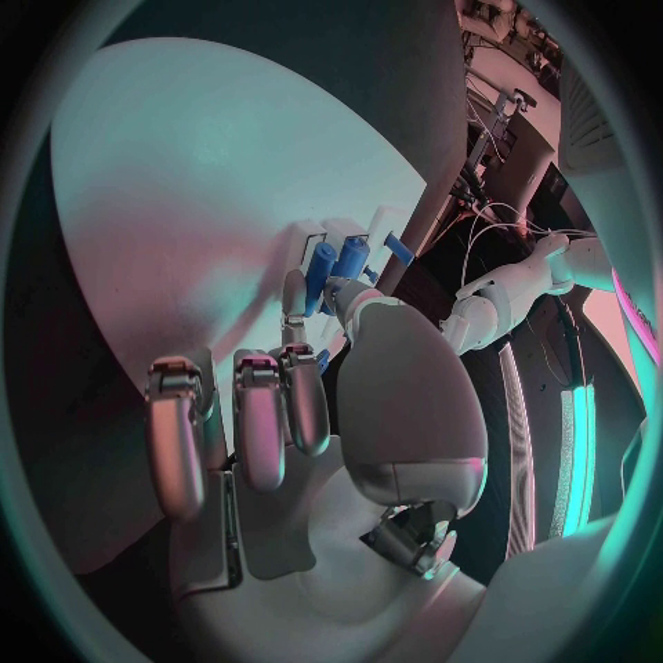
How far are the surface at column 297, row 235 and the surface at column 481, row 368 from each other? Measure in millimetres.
2407 millimetres.
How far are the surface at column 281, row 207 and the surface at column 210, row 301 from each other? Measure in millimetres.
56 millimetres.
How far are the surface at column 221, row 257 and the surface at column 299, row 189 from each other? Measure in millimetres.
51 millimetres.
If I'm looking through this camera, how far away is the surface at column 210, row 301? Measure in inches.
3.5 inches.
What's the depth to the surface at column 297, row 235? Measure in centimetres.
10.7 centimetres.
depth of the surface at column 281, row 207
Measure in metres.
0.091 metres.
